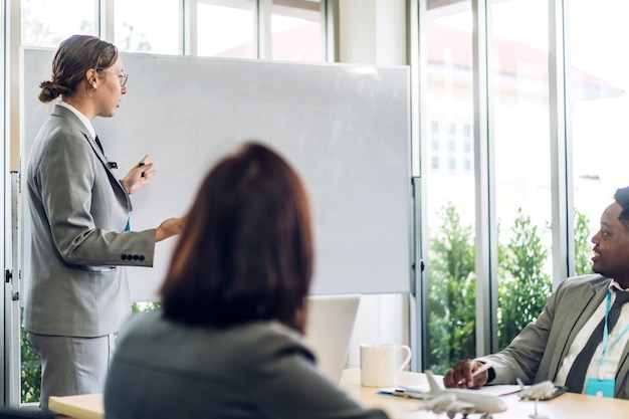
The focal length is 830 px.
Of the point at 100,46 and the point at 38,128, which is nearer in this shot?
the point at 100,46

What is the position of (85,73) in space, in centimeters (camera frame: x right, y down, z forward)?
(-72, -43, 261)

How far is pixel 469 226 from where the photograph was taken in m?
4.59

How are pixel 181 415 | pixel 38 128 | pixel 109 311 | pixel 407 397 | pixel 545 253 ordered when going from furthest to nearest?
pixel 545 253 → pixel 38 128 → pixel 109 311 → pixel 407 397 → pixel 181 415

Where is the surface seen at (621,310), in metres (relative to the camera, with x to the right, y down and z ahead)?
(0.99, 0.33, 2.65)

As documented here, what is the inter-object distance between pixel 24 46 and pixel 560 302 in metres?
2.38

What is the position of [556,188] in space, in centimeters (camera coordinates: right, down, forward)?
(119, -10, 406)

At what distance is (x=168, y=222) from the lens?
251 cm

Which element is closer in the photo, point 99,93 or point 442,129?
point 99,93

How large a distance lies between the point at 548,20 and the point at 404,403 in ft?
8.86

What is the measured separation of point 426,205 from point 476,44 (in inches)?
37.4

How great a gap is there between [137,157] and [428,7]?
2047 millimetres

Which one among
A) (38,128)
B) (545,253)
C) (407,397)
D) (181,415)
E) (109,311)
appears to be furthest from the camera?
(545,253)

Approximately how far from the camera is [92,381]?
2432 mm

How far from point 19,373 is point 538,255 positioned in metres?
2.55

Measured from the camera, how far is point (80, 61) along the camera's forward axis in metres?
2.60

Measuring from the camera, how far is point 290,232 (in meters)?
1.04

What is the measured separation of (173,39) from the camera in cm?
445

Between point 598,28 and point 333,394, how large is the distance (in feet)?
11.0

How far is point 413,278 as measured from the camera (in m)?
4.12

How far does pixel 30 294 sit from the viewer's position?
2.52 m

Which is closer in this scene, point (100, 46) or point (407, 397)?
point (407, 397)

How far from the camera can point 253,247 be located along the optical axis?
1011 millimetres
